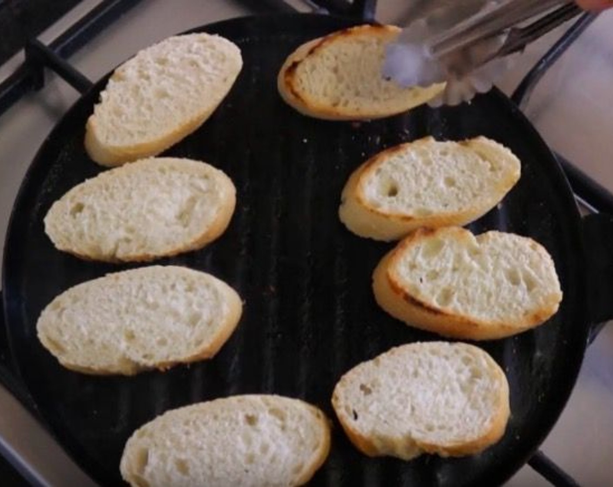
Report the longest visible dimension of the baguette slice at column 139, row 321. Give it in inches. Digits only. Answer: 3.6
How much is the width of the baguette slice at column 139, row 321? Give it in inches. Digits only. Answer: 1.8
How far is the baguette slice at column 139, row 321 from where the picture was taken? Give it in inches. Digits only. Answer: 27.1
